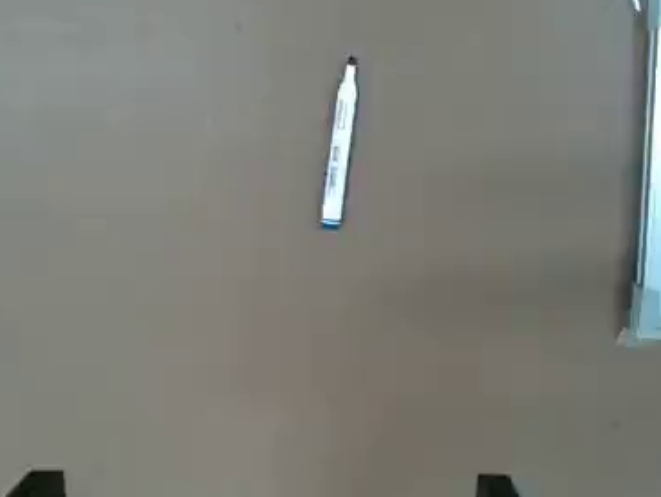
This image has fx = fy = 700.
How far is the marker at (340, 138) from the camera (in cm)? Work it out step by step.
Actual size ~ 13.8 cm
Endpoints: (330, 228), (351, 56)
Apparent size = sqrt((351 - 330)**2 + (228 - 56)**2) = 173 px
Depth = focal length * actual size / apparent size = 700 * 13.8 / 173 = 55.8 cm
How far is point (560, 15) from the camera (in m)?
0.547
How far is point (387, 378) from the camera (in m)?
0.610
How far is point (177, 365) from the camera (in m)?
0.611
